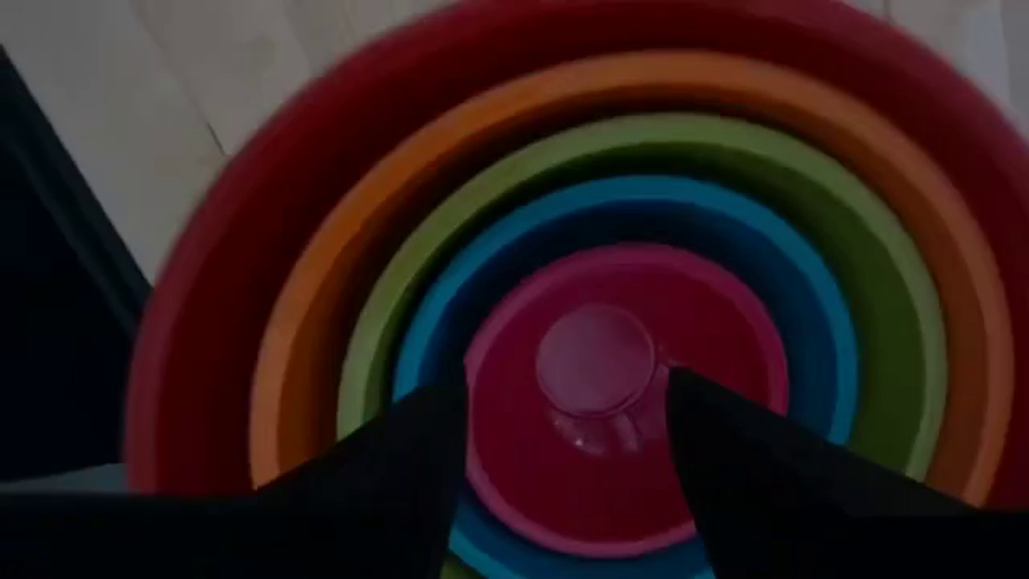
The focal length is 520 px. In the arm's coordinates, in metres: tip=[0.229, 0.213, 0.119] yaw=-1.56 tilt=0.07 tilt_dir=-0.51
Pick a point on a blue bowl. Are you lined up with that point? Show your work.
Blue bowl: pixel (643, 206)
Spot straight below the gripper: (543, 288)
Offset right in the image ≈ 0.028 m
Offset up in the image ≈ 0.028 m
Image right, in the arm's axes = (cos(yaw), sin(yaw)) = (cos(-1.56), sin(-1.56)) = (0.011, -1.000)
Image up, in the arm's axes = (-sin(yaw), cos(yaw)) = (1.000, 0.011)
Move = offset right × image right + offset up × image up = 0.028 × (0.011, -1.000) + 0.028 × (1.000, 0.011) = (0.028, -0.028) m
Target = tip + move = (0.229, 0.213) + (0.028, -0.028) = (0.257, 0.185) m
Length of the move = √(0.028² + (-0.028)²) = 0.040 m
Lined up (within 0.02 m)? 0.040 ≥ 0.02, so no
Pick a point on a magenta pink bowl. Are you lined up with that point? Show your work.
Magenta pink bowl: pixel (595, 362)
Spot straight below the gripper: (543, 288)
Offset right in the image ≈ 0.021 m
Offset up in the image ≈ -0.032 m
Image right, in the arm's axes = (cos(yaw), sin(yaw)) = (cos(-1.56), sin(-1.56)) = (0.011, -1.000)
Image up, in the arm's axes = (-sin(yaw), cos(yaw)) = (1.000, 0.011)
Move = offset right × image right + offset up × image up = 0.021 × (0.011, -1.000) + (-0.032) × (1.000, 0.011) = (-0.032, -0.021) m
Target = tip + move = (0.229, 0.213) + (-0.032, -0.021) = (0.197, 0.192) m
Length of the move = √((-0.032)² + (-0.021)²) = 0.038 m
Lined up (within 0.02 m)? 0.038 ≥ 0.02, so no
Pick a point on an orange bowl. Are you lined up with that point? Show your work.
Orange bowl: pixel (643, 84)
Spot straight below the gripper: (543, 288)
Offset right in the image ≈ 0.021 m
Offset up in the image ≈ 0.060 m
Image right, in the arm's axes = (cos(yaw), sin(yaw)) = (cos(-1.56), sin(-1.56)) = (0.011, -1.000)
Image up, in the arm's axes = (-sin(yaw), cos(yaw)) = (1.000, 0.011)
Move = offset right × image right + offset up × image up = 0.021 × (0.011, -1.000) + 0.060 × (1.000, 0.011) = (0.060, -0.020) m
Target = tip + move = (0.229, 0.213) + (0.060, -0.020) = (0.289, 0.193) m
Length of the move = √(0.060² + (-0.020)²) = 0.063 m
Lined up (within 0.02 m)? 0.063 ≥ 0.02, so no
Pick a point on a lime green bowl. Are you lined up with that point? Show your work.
Lime green bowl: pixel (643, 148)
Spot straight below the gripper: (543, 288)
Offset right in the image ≈ 0.024 m
Offset up in the image ≈ 0.045 m
Image right, in the arm's axes = (cos(yaw), sin(yaw)) = (cos(-1.56), sin(-1.56)) = (0.011, -1.000)
Image up, in the arm's axes = (-sin(yaw), cos(yaw)) = (1.000, 0.011)
Move = offset right × image right + offset up × image up = 0.024 × (0.011, -1.000) + 0.045 × (1.000, 0.011) = (0.045, -0.024) m
Target = tip + move = (0.229, 0.213) + (0.045, -0.024) = (0.274, 0.189) m
Length of the move = √(0.045² + (-0.024)²) = 0.051 m
Lined up (within 0.02 m)? 0.051 ≥ 0.02, so no
